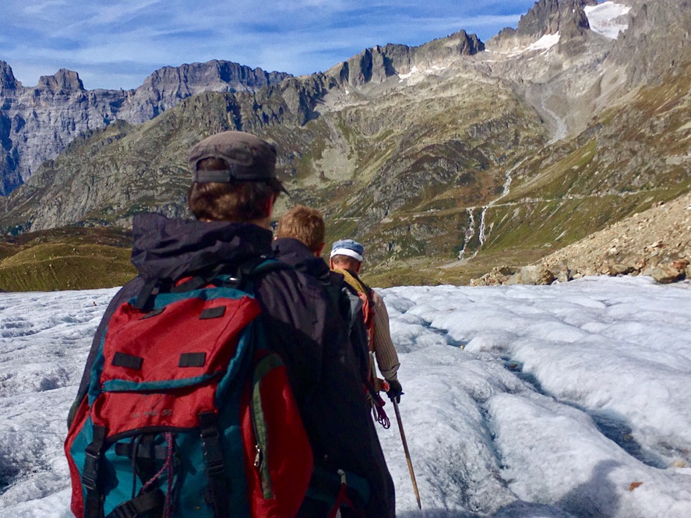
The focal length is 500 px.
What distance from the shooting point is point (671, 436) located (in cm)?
878

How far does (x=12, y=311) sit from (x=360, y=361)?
947 inches

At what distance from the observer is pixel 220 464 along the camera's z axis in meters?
3.07

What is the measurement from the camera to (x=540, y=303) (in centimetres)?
2131

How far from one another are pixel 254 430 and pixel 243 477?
303 mm

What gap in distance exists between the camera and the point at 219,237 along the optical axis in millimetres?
3460

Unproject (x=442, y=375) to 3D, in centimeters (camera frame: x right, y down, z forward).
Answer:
(229, 277, 1200)

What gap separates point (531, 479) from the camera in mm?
8056

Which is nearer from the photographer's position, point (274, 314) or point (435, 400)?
point (274, 314)

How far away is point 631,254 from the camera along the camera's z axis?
30.5 metres

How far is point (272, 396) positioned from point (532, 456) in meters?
6.90

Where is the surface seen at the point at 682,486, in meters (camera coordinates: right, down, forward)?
(4.70, 3.18, 7.19)

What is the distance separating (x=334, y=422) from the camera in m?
3.61

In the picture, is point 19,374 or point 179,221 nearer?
point 179,221

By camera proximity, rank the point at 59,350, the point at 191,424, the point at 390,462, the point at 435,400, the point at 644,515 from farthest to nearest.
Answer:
1. the point at 59,350
2. the point at 435,400
3. the point at 390,462
4. the point at 644,515
5. the point at 191,424

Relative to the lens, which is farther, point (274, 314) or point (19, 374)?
point (19, 374)

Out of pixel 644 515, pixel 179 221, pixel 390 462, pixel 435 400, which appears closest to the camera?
pixel 179 221

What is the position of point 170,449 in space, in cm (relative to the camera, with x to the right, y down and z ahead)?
(-107, 116, 304)

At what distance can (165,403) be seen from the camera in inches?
122

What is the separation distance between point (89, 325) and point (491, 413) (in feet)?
48.0

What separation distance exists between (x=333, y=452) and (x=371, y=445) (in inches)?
12.3

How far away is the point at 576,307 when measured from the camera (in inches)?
759

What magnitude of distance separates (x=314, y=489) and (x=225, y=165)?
2.44 m
